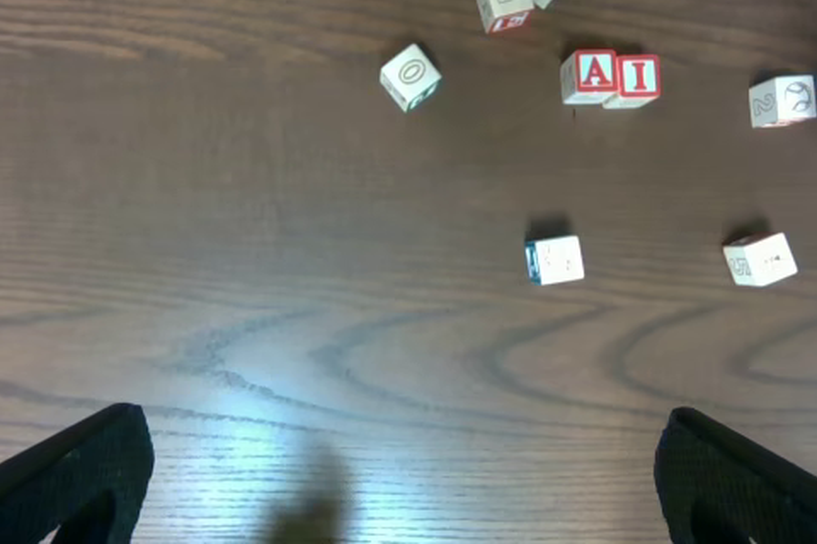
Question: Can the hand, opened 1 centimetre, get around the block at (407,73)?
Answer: no

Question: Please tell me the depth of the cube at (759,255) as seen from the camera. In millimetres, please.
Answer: 386 millimetres

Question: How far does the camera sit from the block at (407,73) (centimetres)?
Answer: 37.5 centimetres

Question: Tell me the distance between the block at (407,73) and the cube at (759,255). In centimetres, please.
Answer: 27.7 centimetres

